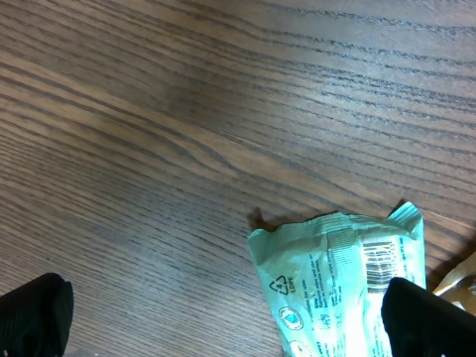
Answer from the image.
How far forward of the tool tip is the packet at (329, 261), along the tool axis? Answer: It's 4.8 cm.
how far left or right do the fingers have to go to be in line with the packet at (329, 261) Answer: Around 5.2 cm to the right.
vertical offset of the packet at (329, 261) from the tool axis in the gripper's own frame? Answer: You'd move 2.9 cm down.
